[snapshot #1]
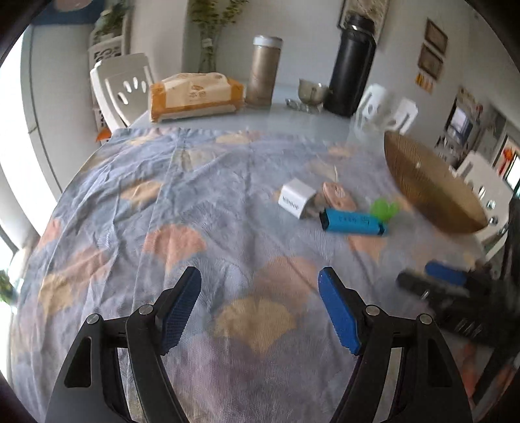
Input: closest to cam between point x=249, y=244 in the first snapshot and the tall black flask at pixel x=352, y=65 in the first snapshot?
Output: Point x=249, y=244 in the first snapshot.
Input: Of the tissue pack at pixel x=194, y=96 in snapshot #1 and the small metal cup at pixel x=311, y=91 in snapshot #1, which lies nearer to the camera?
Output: The tissue pack.
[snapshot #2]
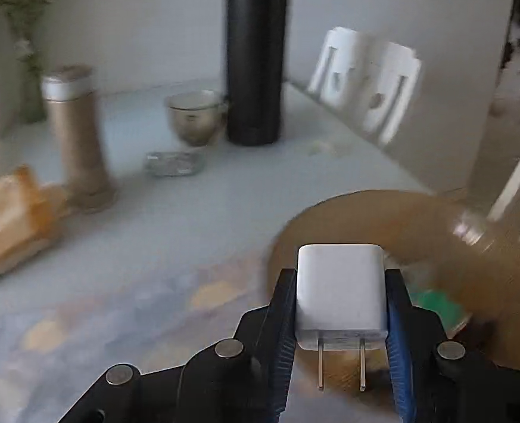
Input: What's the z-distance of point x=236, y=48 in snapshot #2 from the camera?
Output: Approximately 55.5 cm.
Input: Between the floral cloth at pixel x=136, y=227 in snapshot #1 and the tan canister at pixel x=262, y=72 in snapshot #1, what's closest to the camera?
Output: The floral cloth.
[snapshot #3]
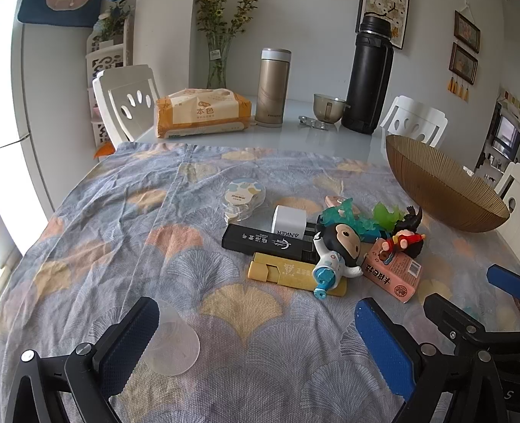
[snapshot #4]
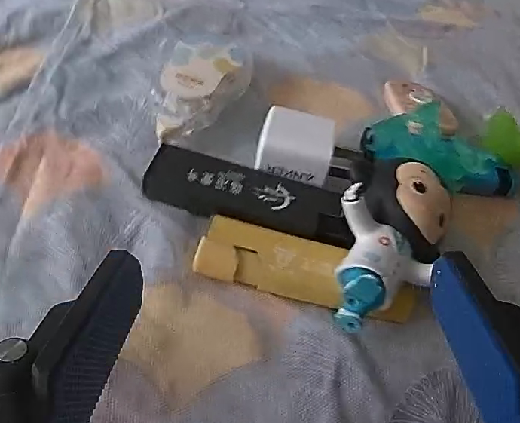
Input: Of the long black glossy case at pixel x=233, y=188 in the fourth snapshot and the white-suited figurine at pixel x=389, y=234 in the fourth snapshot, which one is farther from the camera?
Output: The long black glossy case.
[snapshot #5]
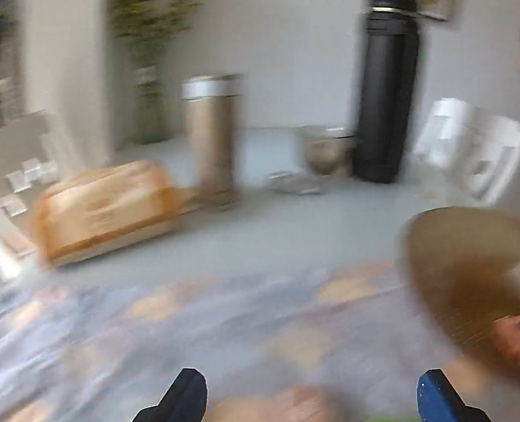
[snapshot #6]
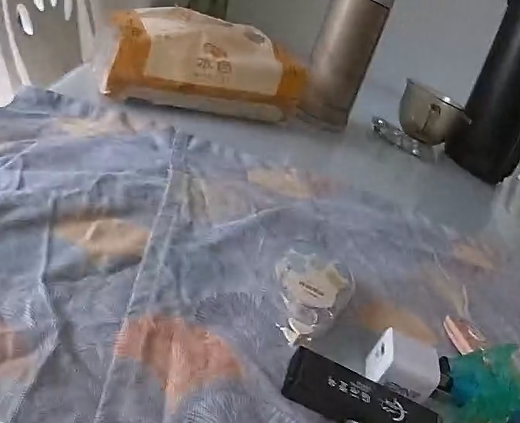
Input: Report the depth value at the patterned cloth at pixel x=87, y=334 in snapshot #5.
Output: Approximately 28.3 cm.
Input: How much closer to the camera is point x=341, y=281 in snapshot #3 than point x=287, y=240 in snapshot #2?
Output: 17.2 cm.
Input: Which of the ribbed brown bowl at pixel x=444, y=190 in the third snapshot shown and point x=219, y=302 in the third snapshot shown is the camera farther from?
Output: The ribbed brown bowl at pixel x=444, y=190 in the third snapshot shown.
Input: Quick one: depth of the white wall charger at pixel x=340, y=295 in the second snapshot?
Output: Approximately 10.6 cm.
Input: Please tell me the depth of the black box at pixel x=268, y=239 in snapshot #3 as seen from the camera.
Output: Approximately 20.1 cm.
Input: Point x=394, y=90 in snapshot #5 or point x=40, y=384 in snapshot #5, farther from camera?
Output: Point x=394, y=90 in snapshot #5.
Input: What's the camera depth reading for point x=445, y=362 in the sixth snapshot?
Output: Approximately 23.7 cm.
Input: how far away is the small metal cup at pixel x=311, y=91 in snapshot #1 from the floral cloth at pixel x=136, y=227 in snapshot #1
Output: Approximately 62.3 cm.
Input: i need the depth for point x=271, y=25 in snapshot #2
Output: Approximately 51.6 cm.
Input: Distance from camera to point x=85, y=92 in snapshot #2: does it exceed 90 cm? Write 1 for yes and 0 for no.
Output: 0
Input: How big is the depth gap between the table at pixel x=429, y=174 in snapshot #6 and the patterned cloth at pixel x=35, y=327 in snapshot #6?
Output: Approximately 41.5 cm.
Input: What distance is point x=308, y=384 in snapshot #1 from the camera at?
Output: Approximately 9.4 cm.
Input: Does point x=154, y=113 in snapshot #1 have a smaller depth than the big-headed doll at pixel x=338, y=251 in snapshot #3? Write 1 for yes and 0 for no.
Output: 0
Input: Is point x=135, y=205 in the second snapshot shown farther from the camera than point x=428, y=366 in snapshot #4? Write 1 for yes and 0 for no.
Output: 1
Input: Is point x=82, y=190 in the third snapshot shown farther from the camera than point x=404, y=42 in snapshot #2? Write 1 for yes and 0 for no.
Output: 0
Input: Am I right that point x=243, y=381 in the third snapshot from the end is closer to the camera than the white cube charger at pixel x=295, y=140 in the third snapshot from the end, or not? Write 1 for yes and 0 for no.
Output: 1
